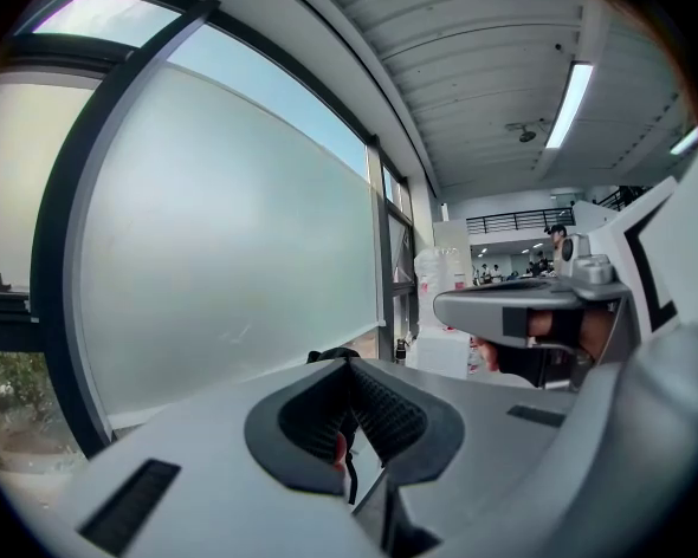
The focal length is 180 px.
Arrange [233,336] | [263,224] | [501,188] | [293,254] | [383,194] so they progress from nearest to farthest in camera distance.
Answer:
1. [233,336]
2. [263,224]
3. [293,254]
4. [383,194]
5. [501,188]

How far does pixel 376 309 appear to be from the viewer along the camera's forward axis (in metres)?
1.434

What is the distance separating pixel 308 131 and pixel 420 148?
1524mm

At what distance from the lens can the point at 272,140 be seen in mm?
669

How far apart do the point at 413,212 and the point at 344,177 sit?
137.7 cm

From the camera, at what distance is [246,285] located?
596 mm

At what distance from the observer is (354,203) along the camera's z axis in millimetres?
1216

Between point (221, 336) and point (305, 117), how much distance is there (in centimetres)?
123.7

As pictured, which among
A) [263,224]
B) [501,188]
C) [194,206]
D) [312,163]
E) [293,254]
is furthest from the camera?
[501,188]

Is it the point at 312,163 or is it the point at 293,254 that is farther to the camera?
the point at 312,163

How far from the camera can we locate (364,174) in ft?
4.808

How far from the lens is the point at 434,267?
35.70 inches

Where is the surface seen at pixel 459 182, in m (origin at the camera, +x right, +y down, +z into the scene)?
(1.969, -1.690, 2.658)

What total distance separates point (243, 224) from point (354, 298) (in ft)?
2.615

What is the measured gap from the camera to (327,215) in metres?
0.972

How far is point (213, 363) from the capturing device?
1.558ft

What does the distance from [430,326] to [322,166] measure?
112.9cm

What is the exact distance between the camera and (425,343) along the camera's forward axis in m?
0.923

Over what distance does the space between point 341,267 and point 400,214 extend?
113.5 centimetres

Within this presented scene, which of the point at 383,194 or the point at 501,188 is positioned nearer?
the point at 383,194

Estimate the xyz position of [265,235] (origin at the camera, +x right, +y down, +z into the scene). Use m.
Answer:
(-0.332, -0.172, 0.663)

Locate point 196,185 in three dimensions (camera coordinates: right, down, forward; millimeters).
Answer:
(-501, -308, 438)

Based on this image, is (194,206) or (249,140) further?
(249,140)
